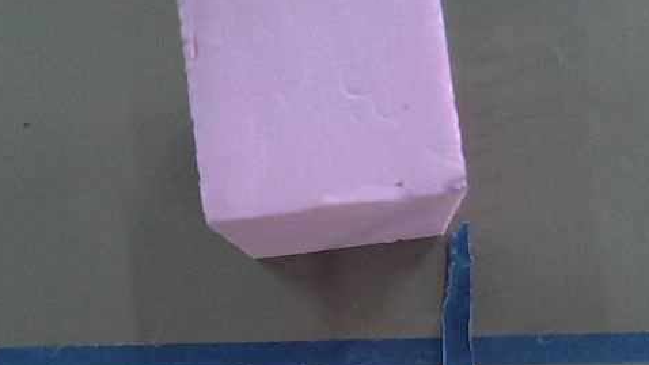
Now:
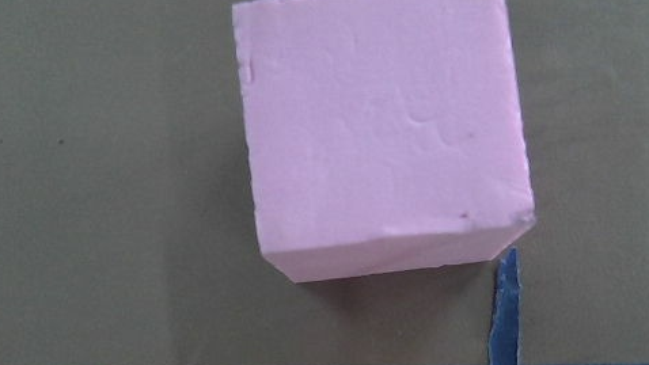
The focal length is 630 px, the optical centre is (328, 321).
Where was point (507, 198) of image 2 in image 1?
[440, 167]
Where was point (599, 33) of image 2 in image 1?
[546, 13]
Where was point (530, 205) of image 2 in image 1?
[461, 173]
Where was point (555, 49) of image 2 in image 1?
[504, 29]
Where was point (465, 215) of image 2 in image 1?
[400, 183]
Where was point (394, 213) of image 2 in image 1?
[332, 183]
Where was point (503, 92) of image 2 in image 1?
[435, 65]
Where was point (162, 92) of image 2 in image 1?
[123, 76]
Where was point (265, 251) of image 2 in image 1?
[210, 220]
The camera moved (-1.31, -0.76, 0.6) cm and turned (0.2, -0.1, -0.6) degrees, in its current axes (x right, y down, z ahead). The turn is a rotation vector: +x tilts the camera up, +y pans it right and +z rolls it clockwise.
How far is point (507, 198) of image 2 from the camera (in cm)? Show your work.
Match in image 1: (440, 167)
Lens distortion: small
With the camera's turn undone = (440, 167) rotated by (-0.2, 0.1, 0.6) degrees = (443, 170)
Disparity in x = 443 - 507 = -64 px
Pixels from centre = 443 - 328 = 115 px
Depth = (focal length × move right - pixels from centre × move ahead) / disparity = (630 × (-1.31) - 115 × 0.6) / (-64) = (-825.3 - 69) / (-64) = -894.3 / (-64) = 14.0 cm
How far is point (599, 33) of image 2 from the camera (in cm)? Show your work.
Match in image 1: (546, 13)
Lens distortion: small
With the camera's turn undone = (546, 13) rotated by (-0.2, 0.1, 0.6) degrees = (550, 18)
Disparity in x = 550 - 599 = -49 px
Pixels from centre = 550 - 328 = 222 px
Depth = (focal length × move right - pixels from centre × move ahead) / disparity = (630 × (-1.31) - 222 × 0.6) / (-49) = (-825.3 - 133.2) / (-49) = -958.5 / (-49) = 19.6 cm
